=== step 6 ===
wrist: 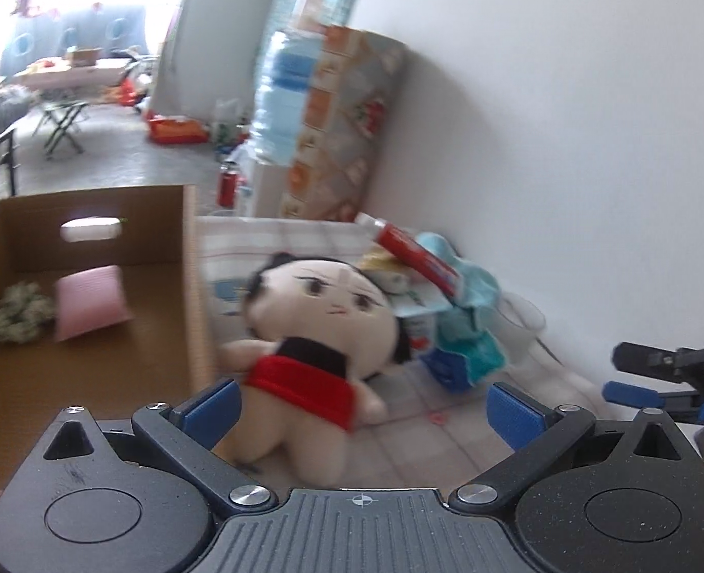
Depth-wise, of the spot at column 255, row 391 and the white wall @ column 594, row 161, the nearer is the spot at column 255, row 391.
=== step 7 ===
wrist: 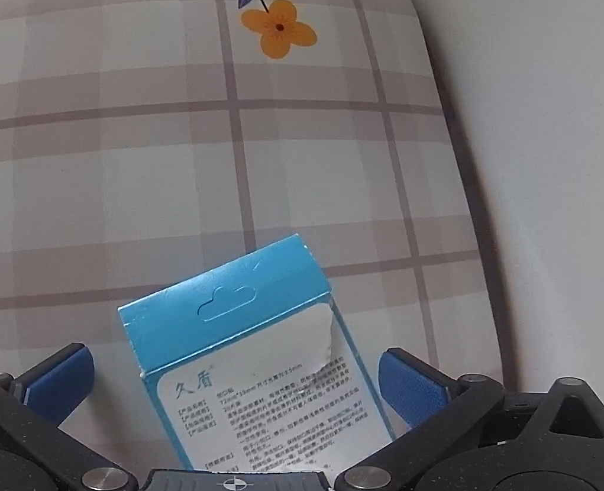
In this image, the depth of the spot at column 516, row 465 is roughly 6.0 cm.
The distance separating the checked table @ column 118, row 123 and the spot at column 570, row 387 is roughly 17.5 cm.
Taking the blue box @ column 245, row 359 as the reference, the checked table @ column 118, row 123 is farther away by 2.4 cm.
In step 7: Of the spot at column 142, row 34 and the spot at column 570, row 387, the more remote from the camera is the spot at column 142, row 34.
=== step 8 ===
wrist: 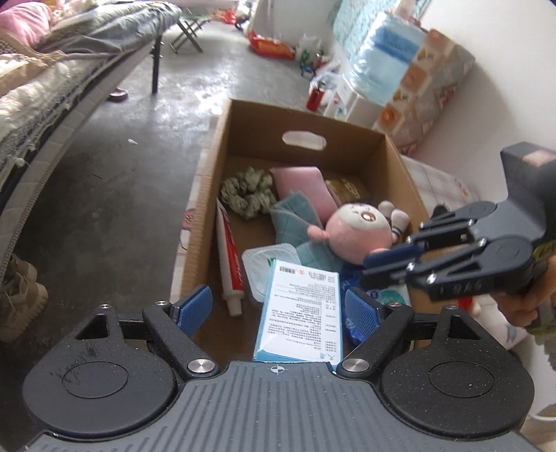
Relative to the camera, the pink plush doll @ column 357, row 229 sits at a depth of 30.9 cm.
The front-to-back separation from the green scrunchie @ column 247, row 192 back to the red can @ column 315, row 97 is 101.1 cm.
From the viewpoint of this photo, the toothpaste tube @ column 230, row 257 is 30.5 cm away.
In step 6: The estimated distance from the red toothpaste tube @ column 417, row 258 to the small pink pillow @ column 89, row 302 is 36.1 cm.
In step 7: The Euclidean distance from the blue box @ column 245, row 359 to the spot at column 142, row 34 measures 14.3 cm.
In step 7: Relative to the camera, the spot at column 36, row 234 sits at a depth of 14.4 cm.
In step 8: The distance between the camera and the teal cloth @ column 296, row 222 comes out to 34.5 cm.
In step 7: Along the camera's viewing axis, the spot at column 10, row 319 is 13.5 cm out.
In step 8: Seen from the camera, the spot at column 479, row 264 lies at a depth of 14.2 cm.
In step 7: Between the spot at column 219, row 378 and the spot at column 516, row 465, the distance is 9.6 cm.
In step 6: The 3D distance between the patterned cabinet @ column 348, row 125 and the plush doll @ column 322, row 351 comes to 67.5 cm.
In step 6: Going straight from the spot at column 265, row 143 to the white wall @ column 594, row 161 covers 90.3 cm.
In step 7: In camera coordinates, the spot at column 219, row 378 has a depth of 13.4 cm.
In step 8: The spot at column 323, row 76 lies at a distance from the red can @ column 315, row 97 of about 21.7 cm.
